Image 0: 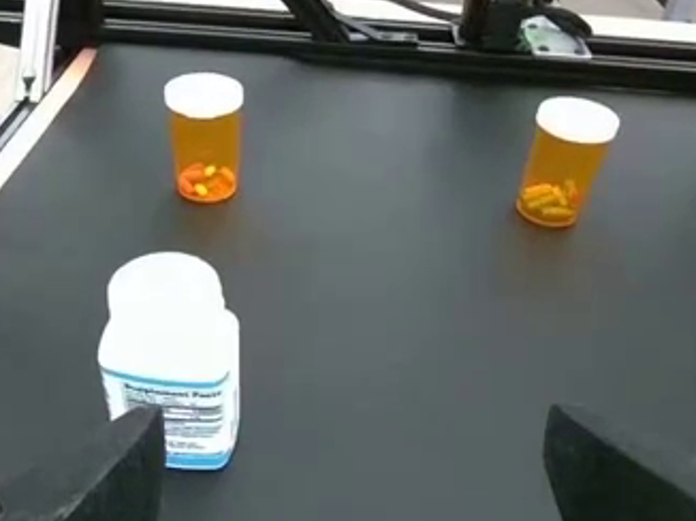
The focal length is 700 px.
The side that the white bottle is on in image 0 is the left.
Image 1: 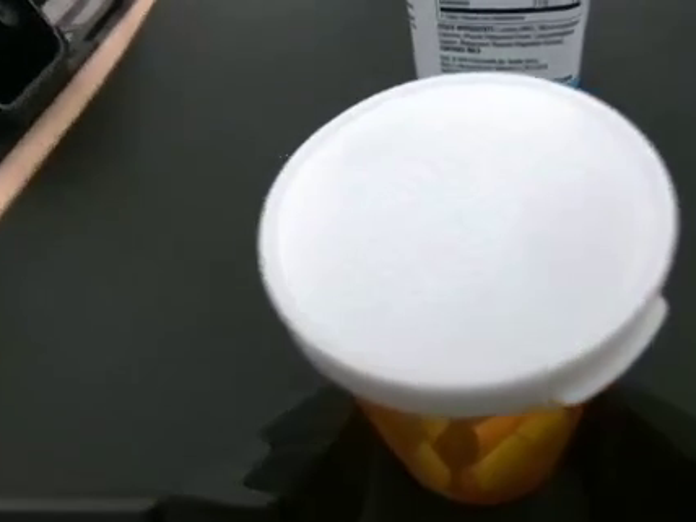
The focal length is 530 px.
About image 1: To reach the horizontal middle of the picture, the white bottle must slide left.
